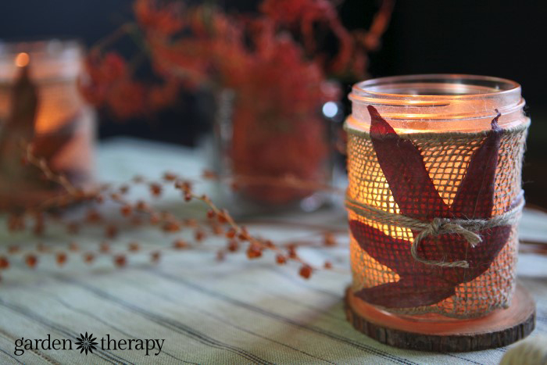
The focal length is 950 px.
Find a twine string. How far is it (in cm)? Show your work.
Position in the image: (439, 227)
Edge pixels: (347, 206), (516, 222)
Size in the image = √((516 - 347)² + (222 - 206)²) = 170 px
Real size ≈ 8.0 cm
Distance from the camera = focal length × real size / size in the image = 950 × 8.0 / 170 = 44.7 cm
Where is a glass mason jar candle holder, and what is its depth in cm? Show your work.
Position in the image: (434, 198)
Edge pixels: (425, 348), (441, 74)
Size in the image = √((441 - 425)² + (348 - 74)²) = 274 px
Real size ≈ 13.2 cm
Distance from the camera = focal length × real size / size in the image = 950 × 13.2 / 274 = 45.8 cm
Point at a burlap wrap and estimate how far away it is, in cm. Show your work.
Position in the image: (446, 184)
Edge pixels: (346, 126), (510, 299)
Size in the image = √((510 - 346)² + (299 - 126)²) = 238 px
Real size ≈ 11.6 cm
Distance from the camera = focal length × real size / size in the image = 950 × 11.6 / 238 = 46.3 cm
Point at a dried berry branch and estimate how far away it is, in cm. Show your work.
Position in the image: (164, 218)
Edge pixels: (26, 159), (330, 265)
Size in the image = √((330 - 26)² + (265 - 159)²) = 322 px
Real size ≈ 19.0 cm
Distance from the camera = focal length × real size / size in the image = 950 × 19.0 / 322 = 56.1 cm
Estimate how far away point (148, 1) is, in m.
0.655
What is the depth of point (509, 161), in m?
0.459
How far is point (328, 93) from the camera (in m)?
0.673
